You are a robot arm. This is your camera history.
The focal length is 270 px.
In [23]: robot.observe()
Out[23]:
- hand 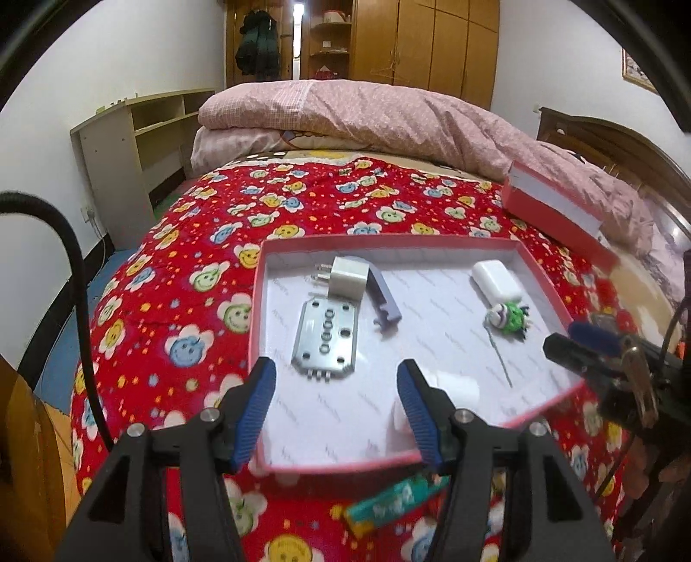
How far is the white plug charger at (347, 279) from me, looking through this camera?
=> 20.1 centimeters.
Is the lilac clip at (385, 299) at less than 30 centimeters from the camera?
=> Yes.
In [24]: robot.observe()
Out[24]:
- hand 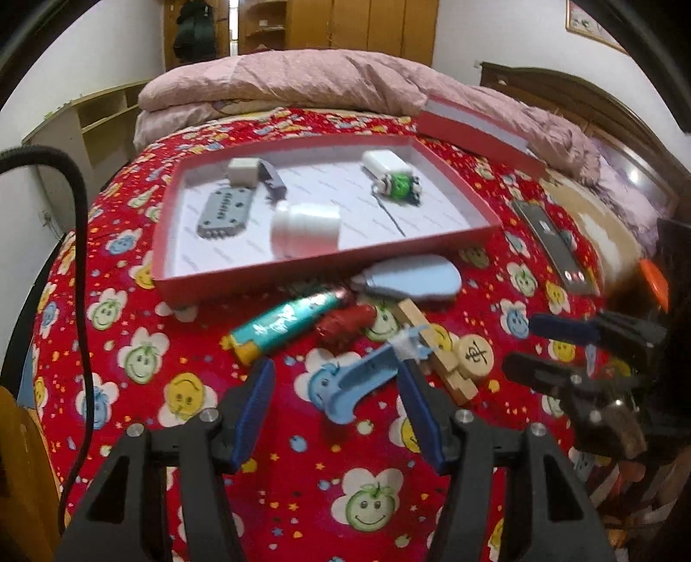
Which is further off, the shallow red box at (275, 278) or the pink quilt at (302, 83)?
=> The pink quilt.
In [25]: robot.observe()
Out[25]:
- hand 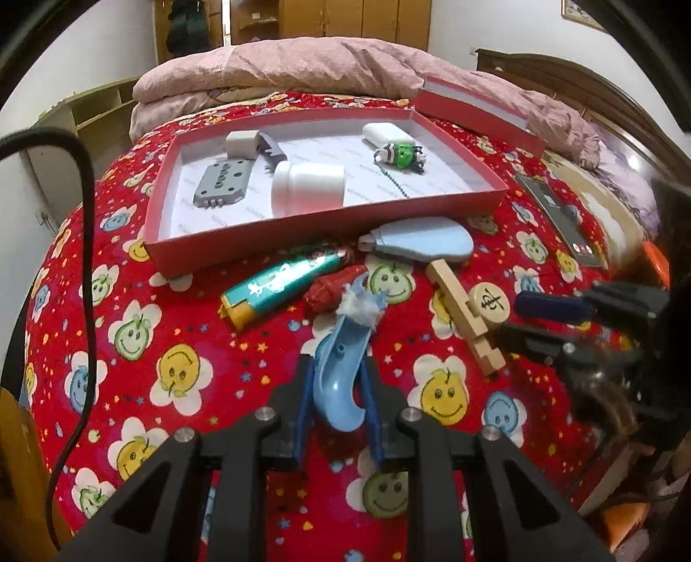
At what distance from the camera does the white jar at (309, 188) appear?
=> 14.3 centimeters.
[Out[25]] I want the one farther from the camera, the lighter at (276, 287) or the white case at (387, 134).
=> The white case.
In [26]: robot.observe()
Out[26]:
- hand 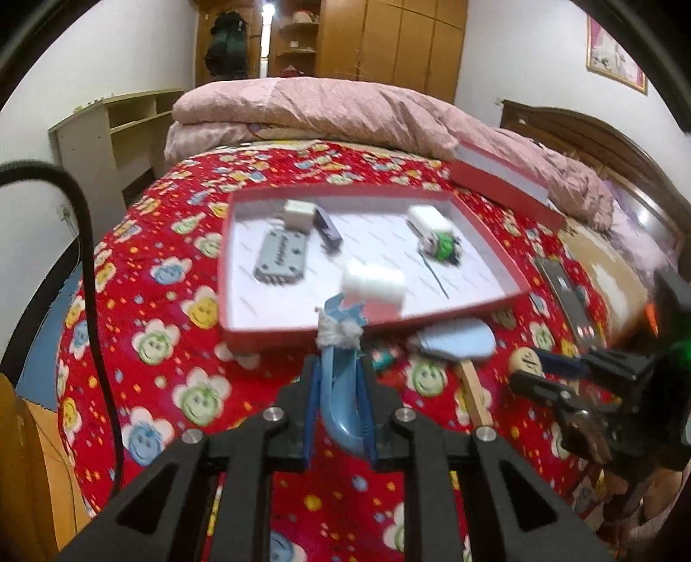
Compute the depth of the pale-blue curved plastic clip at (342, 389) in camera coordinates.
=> 10.9 centimeters.
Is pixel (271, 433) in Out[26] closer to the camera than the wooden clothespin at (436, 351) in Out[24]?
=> Yes.
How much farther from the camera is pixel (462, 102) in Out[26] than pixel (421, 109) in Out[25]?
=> 177.4 centimeters.
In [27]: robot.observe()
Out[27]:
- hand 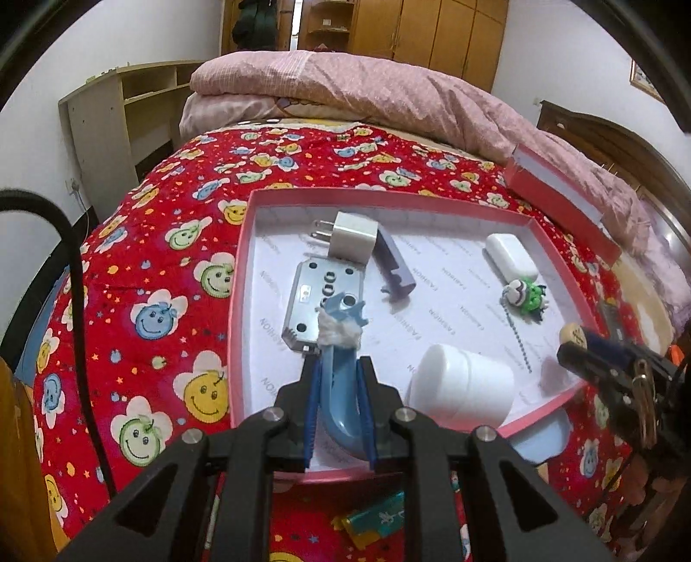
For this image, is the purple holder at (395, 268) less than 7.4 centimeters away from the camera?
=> No.
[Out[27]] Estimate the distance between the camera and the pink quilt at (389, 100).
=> 52.3 centimeters.
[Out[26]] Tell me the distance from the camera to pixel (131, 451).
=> 11.1 centimeters.
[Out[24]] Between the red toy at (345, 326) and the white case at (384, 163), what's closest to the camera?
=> The red toy.
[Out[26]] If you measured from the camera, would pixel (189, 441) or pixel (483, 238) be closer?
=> Pixel (189, 441).
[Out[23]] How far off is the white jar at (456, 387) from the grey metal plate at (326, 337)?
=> 9.4 centimeters.
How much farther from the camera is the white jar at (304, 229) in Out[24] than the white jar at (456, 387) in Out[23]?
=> 2.5 centimeters.
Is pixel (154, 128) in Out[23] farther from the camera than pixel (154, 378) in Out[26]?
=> Yes.
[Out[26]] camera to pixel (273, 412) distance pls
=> 7.8 centimeters.
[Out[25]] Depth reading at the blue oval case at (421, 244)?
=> 15.8 centimeters.
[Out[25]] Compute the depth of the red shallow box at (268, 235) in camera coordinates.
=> 14.4 centimeters.
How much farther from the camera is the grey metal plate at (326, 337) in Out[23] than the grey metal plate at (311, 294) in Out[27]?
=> 3.0 centimeters.
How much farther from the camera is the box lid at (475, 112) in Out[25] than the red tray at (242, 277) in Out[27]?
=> 21.4 centimeters.
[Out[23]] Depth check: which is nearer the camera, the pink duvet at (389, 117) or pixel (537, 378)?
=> Pixel (537, 378).
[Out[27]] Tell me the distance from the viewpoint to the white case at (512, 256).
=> 18.8 centimeters.
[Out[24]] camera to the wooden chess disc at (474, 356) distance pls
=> 14.9 centimeters.
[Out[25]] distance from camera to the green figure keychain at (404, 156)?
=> 21.6 centimeters.
